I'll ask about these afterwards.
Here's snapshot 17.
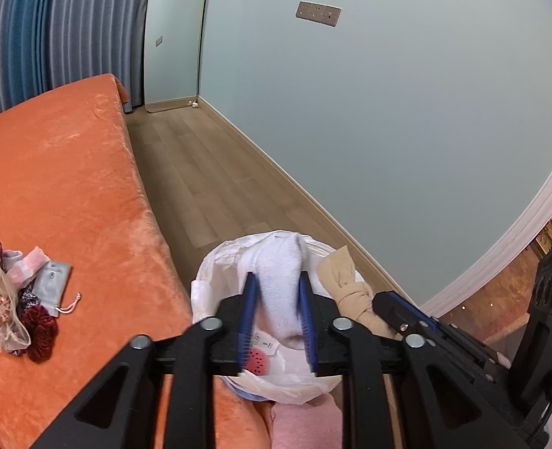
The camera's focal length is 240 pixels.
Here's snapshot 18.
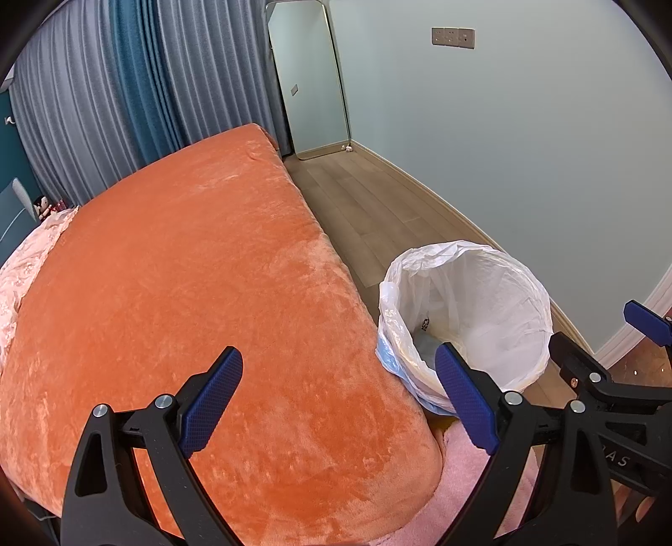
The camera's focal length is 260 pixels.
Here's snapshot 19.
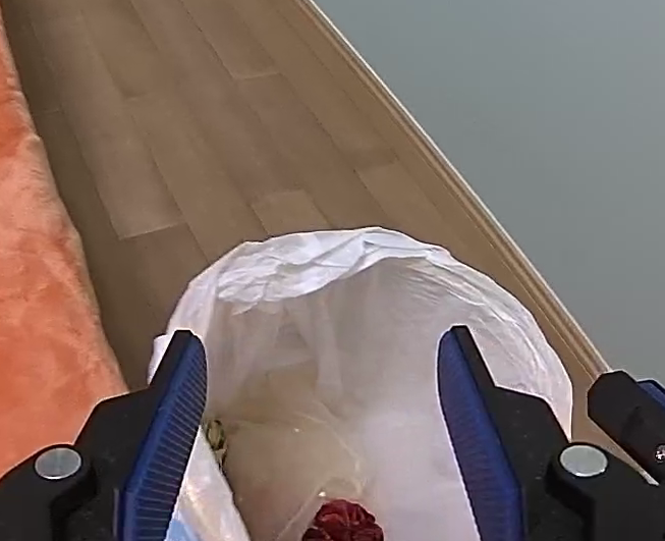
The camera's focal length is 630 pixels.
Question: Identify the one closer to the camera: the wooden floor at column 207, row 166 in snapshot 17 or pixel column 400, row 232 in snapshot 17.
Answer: It looks like pixel column 400, row 232 in snapshot 17 is nearer.

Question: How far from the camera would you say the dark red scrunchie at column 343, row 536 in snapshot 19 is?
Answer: The dark red scrunchie at column 343, row 536 in snapshot 19 sits about 0.474 m away.

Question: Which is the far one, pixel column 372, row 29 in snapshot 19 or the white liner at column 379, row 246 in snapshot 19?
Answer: Pixel column 372, row 29 in snapshot 19.

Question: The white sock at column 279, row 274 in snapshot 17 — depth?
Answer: 0.130 m, roughly.

